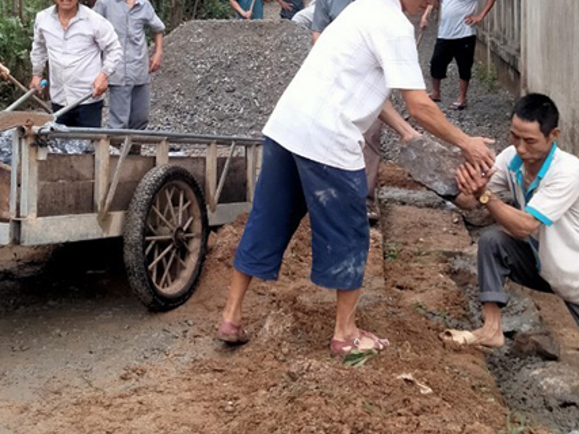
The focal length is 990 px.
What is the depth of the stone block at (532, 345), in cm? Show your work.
Edges: (511, 342), (560, 346)
True span ≈ 26.7 cm
Span in pixels = √((560 - 511)² + (346 - 342)²) = 49 px
Distance = focal length × true span / span in pixels = 990 × 26.7 / 49 = 539.4 cm
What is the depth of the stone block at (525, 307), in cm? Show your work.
Edges: (510, 283), (510, 336)
True span ≈ 32.7 cm
Span in pixels = 336 - 283 = 53 px
Distance = focal length × true span / span in pixels = 990 × 32.7 / 53 = 610.8 cm
